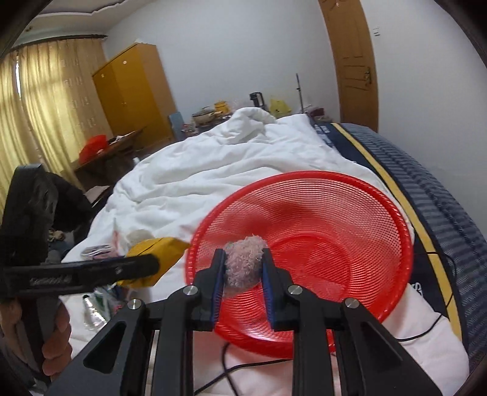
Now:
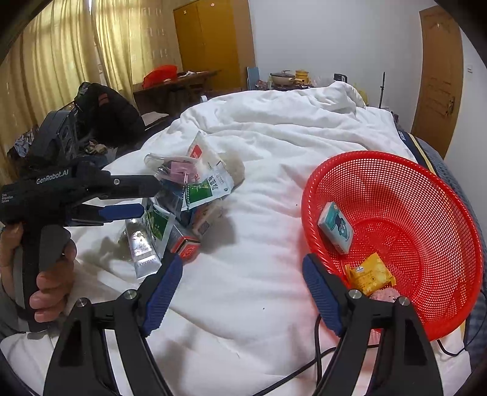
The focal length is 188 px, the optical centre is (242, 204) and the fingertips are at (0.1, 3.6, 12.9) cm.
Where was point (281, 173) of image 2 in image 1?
[182, 233]
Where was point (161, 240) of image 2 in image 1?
[105, 312]
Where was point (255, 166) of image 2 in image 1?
[166, 230]
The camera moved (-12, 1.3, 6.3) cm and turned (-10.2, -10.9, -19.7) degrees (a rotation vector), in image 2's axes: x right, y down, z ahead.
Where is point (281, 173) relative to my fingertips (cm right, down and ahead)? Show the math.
Same point in image 1: (182, 233)
Lens distortion: too large to triangulate
Depth ≈ 31.3 cm
Right of the camera ≈ 6.6 cm
Down from the camera ≈ -5.3 cm
Offset = (right, down, depth) − fingertips = (6.6, -5.3, 31.3) − (0.1, 3.6, 12.9) = (6.5, -8.9, 18.4) cm
Between the fingers? no
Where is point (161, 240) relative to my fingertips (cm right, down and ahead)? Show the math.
Same point in image 1: (105, 312)
Lens distortion: too large to triangulate
Depth ≈ 20.2 cm
Right of the camera ≈ -9.5 cm
Down from the camera ≈ 4.2 cm
Offset = (right, down, depth) − fingertips = (-9.5, 4.2, 20.2) − (0.1, 3.6, 12.9) = (-9.6, 0.6, 7.3) cm
Between the fingers? no
